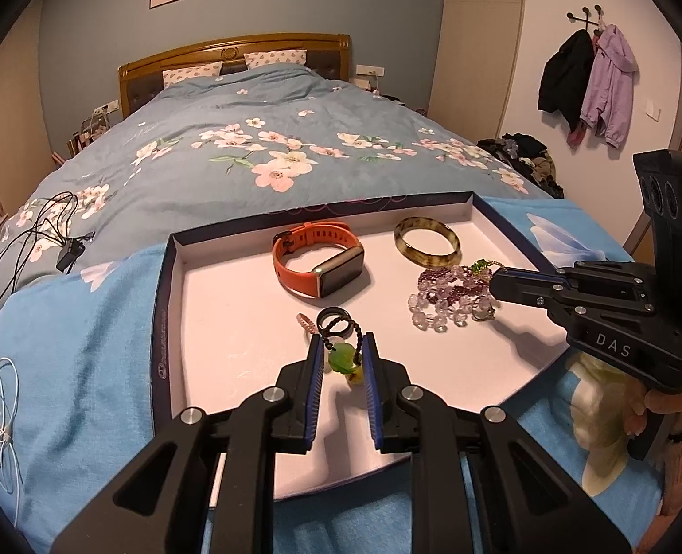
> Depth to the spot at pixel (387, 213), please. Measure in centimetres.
24.1 centimetres.
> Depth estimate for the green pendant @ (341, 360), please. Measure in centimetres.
12.4 centimetres.
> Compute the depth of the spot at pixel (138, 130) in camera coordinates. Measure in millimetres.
739 millimetres.
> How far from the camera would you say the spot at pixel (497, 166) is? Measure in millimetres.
694 millimetres.
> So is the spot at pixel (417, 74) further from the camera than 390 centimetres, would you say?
Nope.
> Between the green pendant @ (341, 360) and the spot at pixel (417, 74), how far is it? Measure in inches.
104.2 inches.
